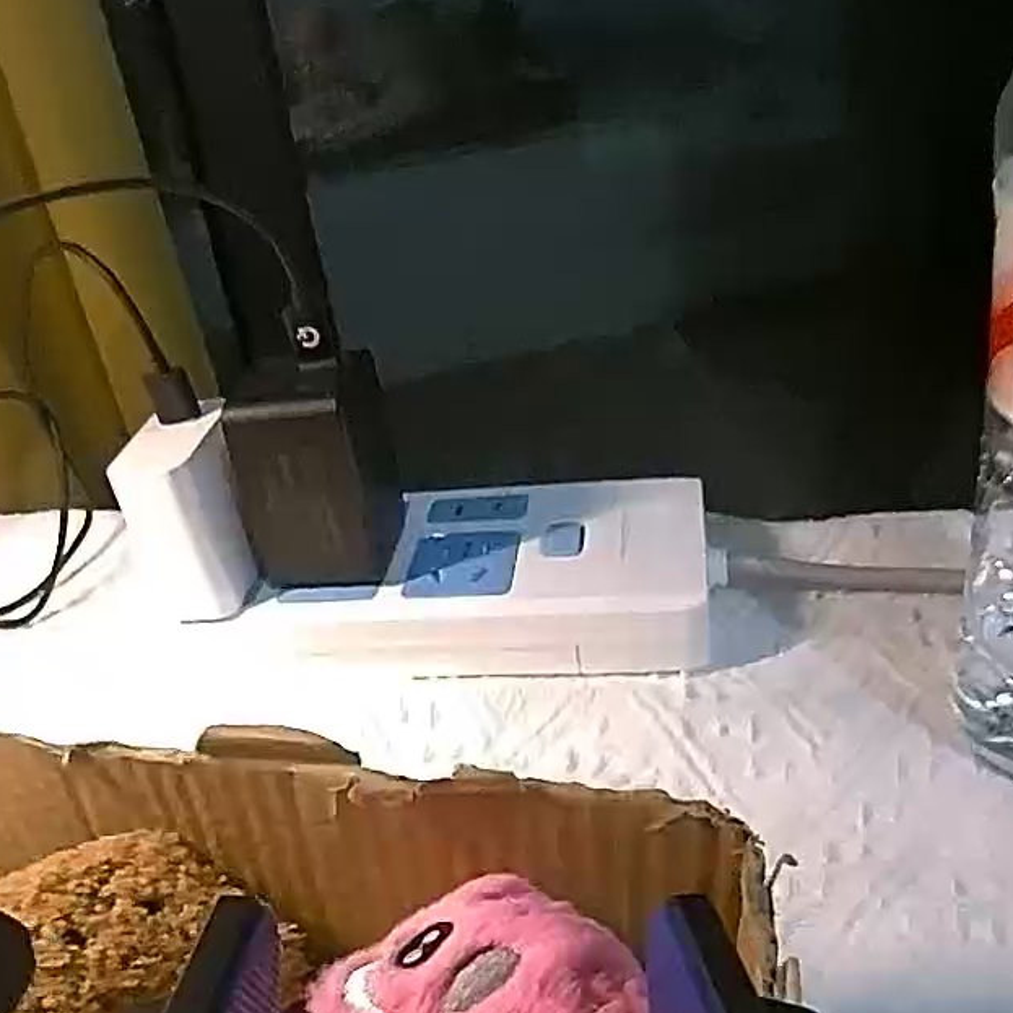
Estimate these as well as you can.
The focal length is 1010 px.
Judging by depth from the camera, is the power strip farther or closer than the pink plush toy? Answer: farther
in the photo, does the pink plush toy have to go down or up to get to the power strip? Answer: up
